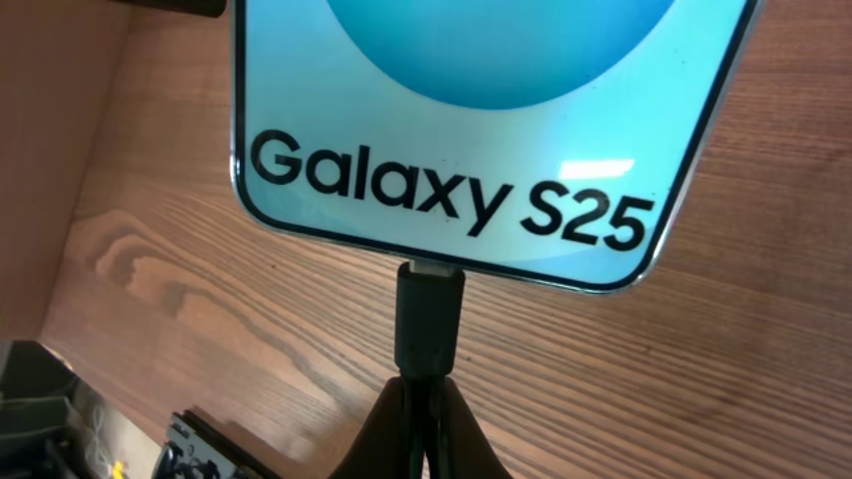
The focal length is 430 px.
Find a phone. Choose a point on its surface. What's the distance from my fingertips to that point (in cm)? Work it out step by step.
Where the fingertips would meet: at (420, 397), depth ≈ 9.5 cm
Phone: at (471, 132), depth ≈ 6.5 cm
Ahead = object depth - fingertip depth = 6.5 - 9.5 = -3.0 cm
Right of the fingertips ≈ 0.8 cm
Down from the fingertips ≈ -5.1 cm
Straight-line distance = sqrt(ahead^2 + right^2 + down^2) = sqrt((-3.0)^2 + 0.8^2 + (-5.1)^2) = 6.0 cm
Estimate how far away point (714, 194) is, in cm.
27.1
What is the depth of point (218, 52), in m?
0.560
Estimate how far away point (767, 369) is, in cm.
24.5
